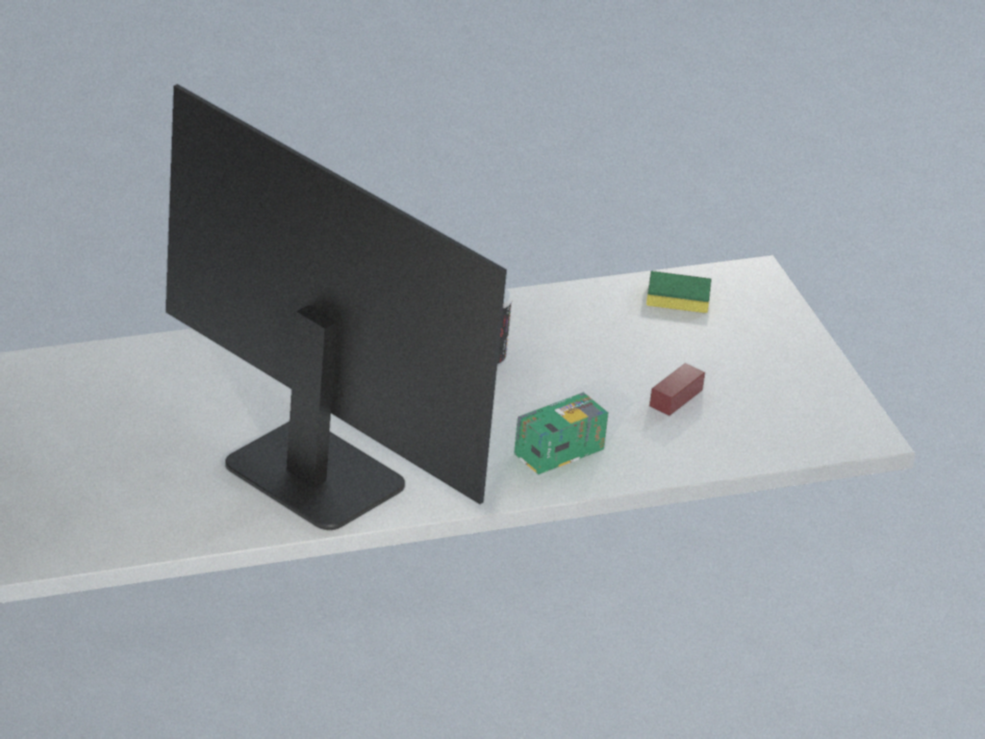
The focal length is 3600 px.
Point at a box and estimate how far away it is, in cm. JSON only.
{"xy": [561, 433], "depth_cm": 511.0}
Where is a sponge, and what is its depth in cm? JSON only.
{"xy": [679, 292], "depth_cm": 549.6}
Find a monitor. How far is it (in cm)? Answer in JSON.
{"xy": [331, 317], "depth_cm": 491.2}
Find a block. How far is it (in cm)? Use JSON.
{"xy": [677, 389], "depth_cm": 527.0}
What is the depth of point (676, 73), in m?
7.554
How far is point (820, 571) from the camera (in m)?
6.192
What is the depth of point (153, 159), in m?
7.110
